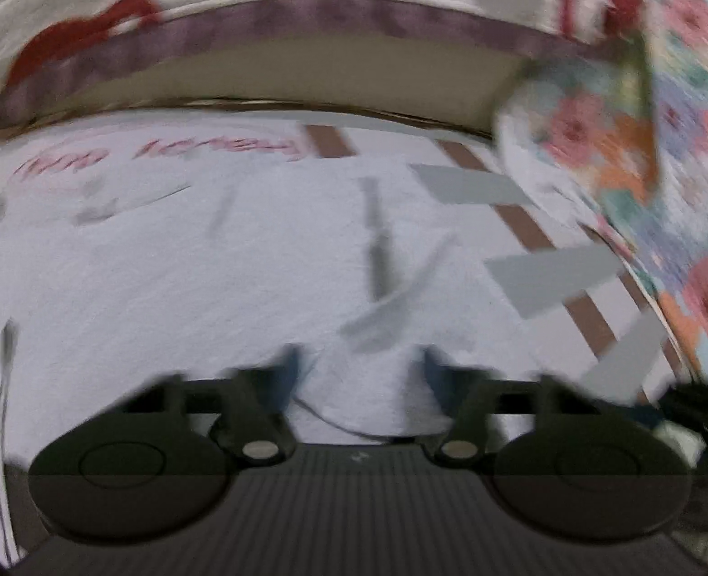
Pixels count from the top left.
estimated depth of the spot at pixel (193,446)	6 cm
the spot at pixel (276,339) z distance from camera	16 cm
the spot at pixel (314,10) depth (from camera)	25 cm
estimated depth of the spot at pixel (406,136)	38 cm
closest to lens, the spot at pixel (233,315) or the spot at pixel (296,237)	the spot at pixel (233,315)
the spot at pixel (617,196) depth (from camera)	47 cm
